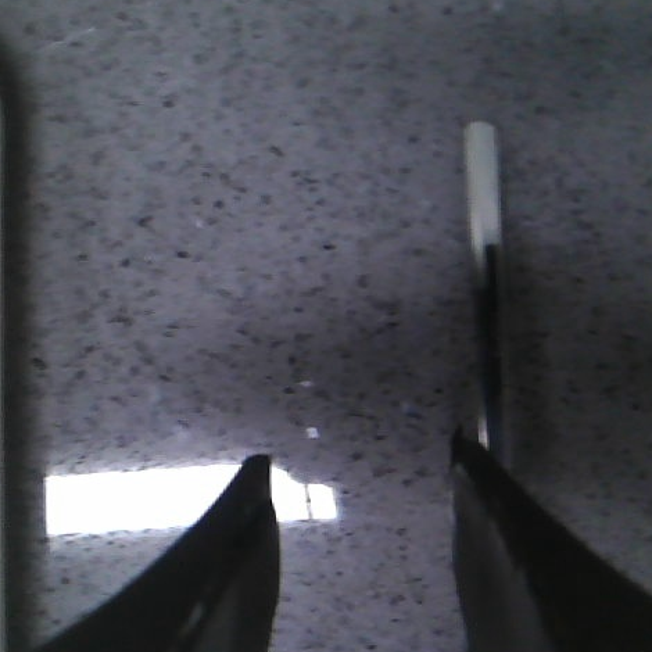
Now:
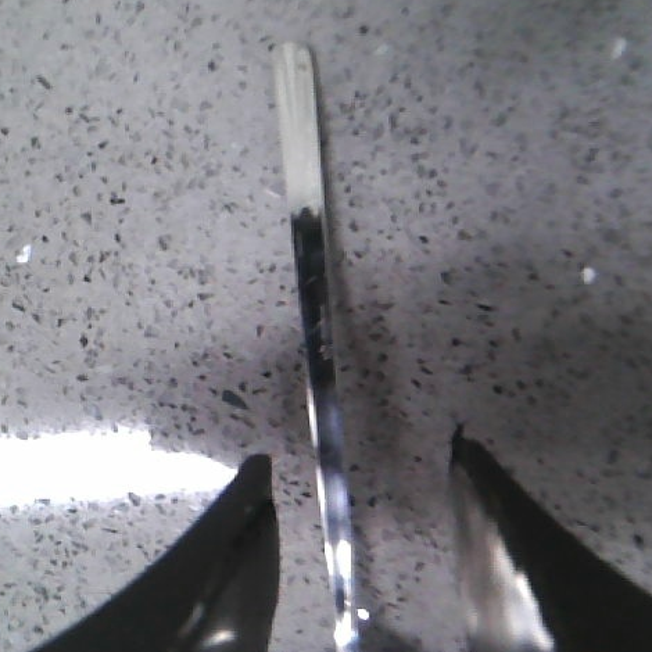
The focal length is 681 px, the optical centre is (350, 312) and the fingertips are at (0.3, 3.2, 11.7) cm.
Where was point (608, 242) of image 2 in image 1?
out of view
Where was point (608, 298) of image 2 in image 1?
out of view
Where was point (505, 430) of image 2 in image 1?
[639, 442]
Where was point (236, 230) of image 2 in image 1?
[422, 271]
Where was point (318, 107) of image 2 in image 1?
[499, 171]
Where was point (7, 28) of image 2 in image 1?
[251, 108]
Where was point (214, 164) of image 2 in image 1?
[408, 217]
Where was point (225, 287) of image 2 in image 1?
[409, 318]
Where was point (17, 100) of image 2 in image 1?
[255, 165]
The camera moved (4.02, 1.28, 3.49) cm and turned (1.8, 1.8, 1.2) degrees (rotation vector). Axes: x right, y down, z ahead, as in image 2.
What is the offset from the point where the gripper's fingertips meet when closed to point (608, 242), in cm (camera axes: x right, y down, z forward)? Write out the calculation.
Same point in image 1: out of view, so can't triangulate
Estimated depth ≈ 15.7 cm
Right of the camera = (x - centre x) * depth / focal length = (608 - 350) * 15.7 / 681 = 5.9 cm
Down from the camera = (y - centre y) * depth / focal length = (242 - 312) * 15.7 / 681 = -1.6 cm
From the fingertips = (right, down, depth) - fingertips = (5.9, -1.6, 15.7) - (0.3, 3.2, 11.7) = (5.6, -4.8, 4.0) cm
Between the fingers? no
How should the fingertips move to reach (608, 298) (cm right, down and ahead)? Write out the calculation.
Same point in image 1: out of view, so can't triangulate
Estimated depth ≈ 15.8 cm
Right of the camera = (x - centre x) * depth / focal length = (608 - 350) * 15.8 / 681 = 6.0 cm
Down from the camera = (y - centre y) * depth / focal length = (298 - 312) * 15.8 / 681 = -0.3 cm
From the fingertips = (right, down, depth) - fingertips = (6.0, -0.3, 15.8) - (0.3, 3.2, 11.7) = (5.7, -3.5, 4.1) cm
Between the fingers? no
